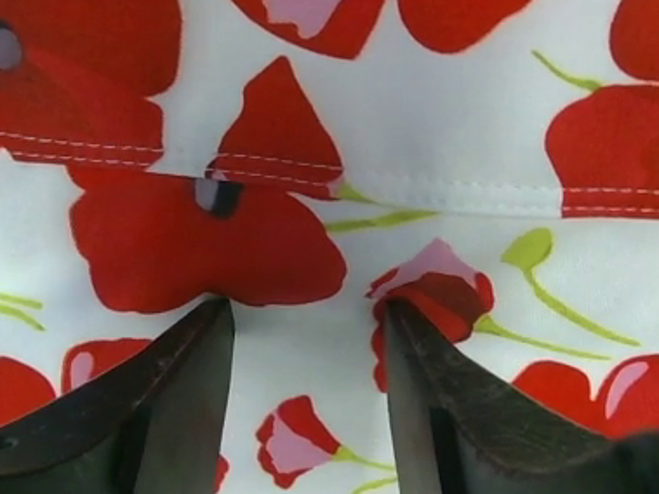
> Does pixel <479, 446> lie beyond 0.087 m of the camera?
Nope.
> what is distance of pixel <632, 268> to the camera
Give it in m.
It's about 0.136 m away.
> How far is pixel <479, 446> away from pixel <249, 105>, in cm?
My estimate is 7.5 cm.
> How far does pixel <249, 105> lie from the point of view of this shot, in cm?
It's 12.1 cm away.
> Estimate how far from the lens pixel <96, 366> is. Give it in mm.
Approximately 153 mm.
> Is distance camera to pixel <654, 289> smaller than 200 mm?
Yep.
